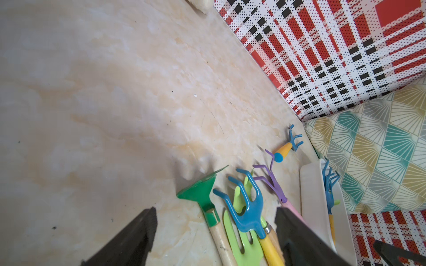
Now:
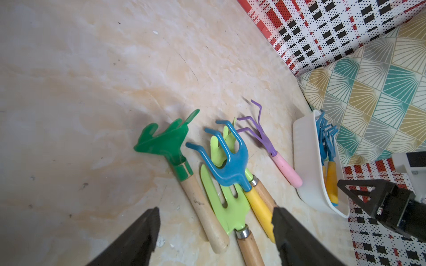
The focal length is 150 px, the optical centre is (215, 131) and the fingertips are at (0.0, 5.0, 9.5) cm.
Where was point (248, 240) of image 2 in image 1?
out of view
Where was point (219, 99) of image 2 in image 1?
[239, 148]
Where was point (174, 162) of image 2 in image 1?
[205, 208]
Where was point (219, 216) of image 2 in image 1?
[238, 261]
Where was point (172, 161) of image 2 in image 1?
[204, 207]
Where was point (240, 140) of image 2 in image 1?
[258, 190]
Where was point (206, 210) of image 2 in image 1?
[229, 255]
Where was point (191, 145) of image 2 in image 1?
[217, 192]
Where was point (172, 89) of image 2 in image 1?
[204, 142]
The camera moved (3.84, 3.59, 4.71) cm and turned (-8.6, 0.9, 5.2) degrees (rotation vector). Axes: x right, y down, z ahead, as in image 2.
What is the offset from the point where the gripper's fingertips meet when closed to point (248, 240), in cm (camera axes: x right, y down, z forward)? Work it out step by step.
Same point in image 1: out of view, so can't triangulate
Estimated depth ≈ 20.2 cm
Right of the camera ≈ 4.5 cm
Down from the camera ≈ 13.8 cm
Offset = (right, down, depth) − fingertips = (4.5, 13.8, 20.2) − (0.0, 5.0, 9.5) = (4.5, 8.8, 10.7) cm
Between the fingers? no
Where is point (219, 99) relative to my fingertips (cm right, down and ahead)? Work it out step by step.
Same point in image 1: (239, 148)
Lens distortion: small, but non-square pixels can throw off triangulation
Estimated depth ≈ 27.1 cm
Right of the camera ≈ 0.8 cm
Down from the camera ≈ -5.5 cm
Offset = (right, down, depth) − fingertips = (0.8, -5.5, 27.1) − (0.0, 5.0, 9.5) = (0.8, -10.5, 17.6) cm
Between the fingers? no
